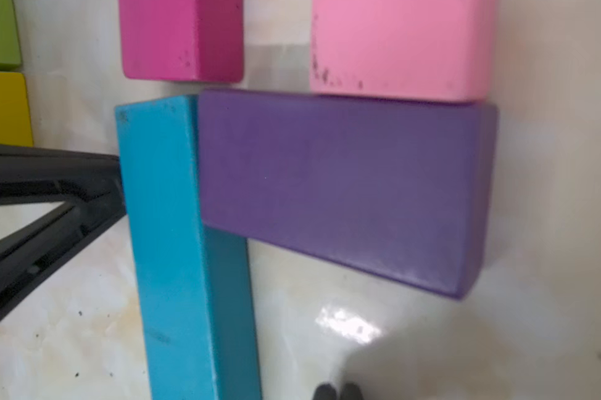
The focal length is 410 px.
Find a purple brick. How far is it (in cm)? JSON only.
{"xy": [355, 182], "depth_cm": 7.4}
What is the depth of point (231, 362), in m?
0.103
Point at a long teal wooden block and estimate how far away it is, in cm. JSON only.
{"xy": [191, 261], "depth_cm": 9.9}
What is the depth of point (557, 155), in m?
0.070
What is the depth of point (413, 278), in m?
0.070
